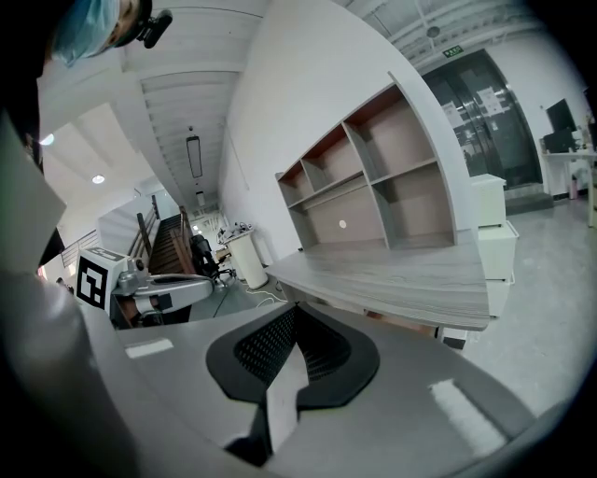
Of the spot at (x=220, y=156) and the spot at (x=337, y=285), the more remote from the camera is the spot at (x=220, y=156).
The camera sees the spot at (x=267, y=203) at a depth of 59 in.
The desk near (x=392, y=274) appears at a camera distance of 14 in.
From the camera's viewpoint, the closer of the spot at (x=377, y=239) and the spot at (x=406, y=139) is the spot at (x=406, y=139).
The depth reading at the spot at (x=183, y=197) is 128 in.
